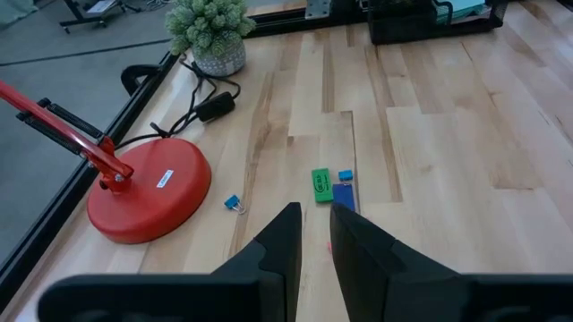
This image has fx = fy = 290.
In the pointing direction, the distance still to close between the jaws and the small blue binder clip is 19.3 cm.
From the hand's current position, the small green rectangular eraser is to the right.
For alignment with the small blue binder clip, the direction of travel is left.
